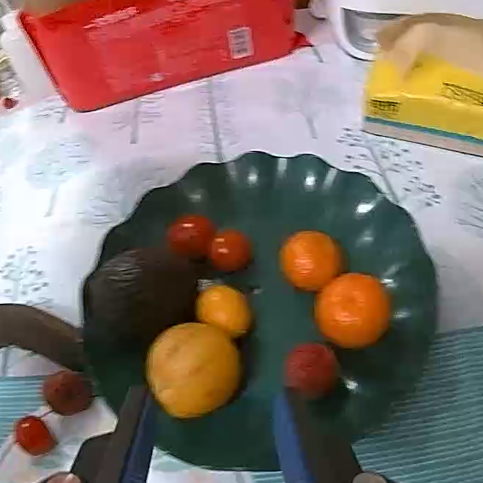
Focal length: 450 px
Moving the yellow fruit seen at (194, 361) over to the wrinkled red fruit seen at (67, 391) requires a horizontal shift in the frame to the left.
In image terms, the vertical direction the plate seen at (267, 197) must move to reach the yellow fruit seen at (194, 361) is down.
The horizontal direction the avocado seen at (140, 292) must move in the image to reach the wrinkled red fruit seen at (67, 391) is left.
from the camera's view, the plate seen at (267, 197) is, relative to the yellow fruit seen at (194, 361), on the right.
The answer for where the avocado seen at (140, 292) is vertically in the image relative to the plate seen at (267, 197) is down.
